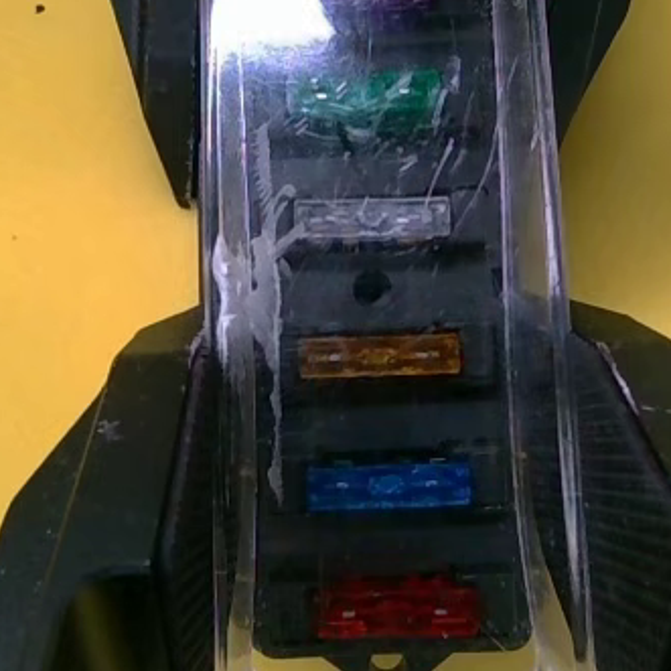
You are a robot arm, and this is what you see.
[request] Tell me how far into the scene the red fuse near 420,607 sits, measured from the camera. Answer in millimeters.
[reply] 83 mm
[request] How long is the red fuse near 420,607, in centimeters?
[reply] 1.7 cm
